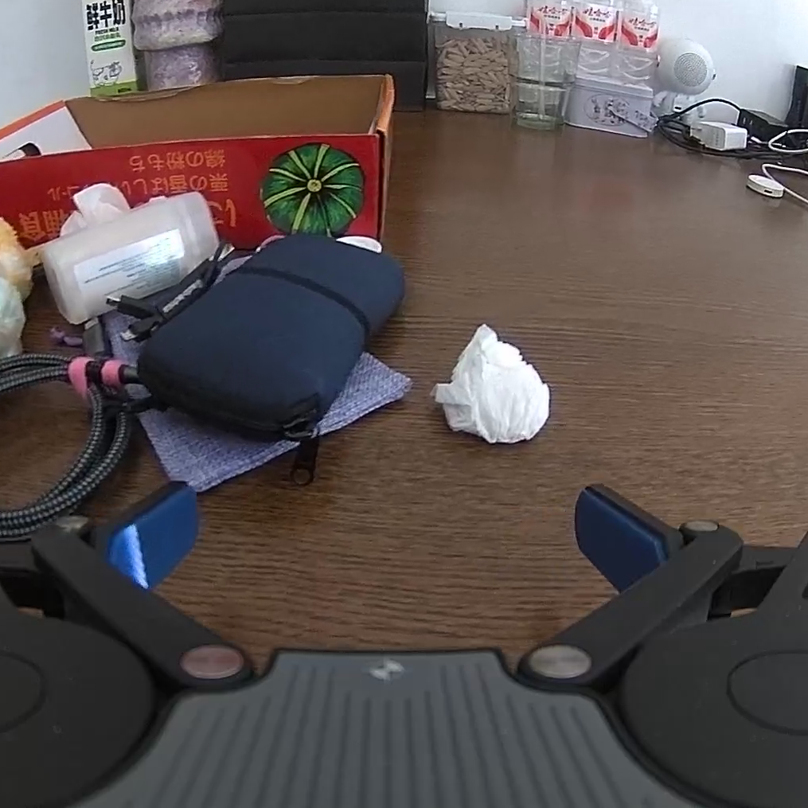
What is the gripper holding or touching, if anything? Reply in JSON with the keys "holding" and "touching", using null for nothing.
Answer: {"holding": null, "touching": null}
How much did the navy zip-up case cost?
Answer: Can't tell from the photo
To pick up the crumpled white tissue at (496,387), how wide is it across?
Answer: 40 millimeters.
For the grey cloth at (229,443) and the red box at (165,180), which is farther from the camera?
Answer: The red box.
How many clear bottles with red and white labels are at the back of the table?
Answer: Three bottles
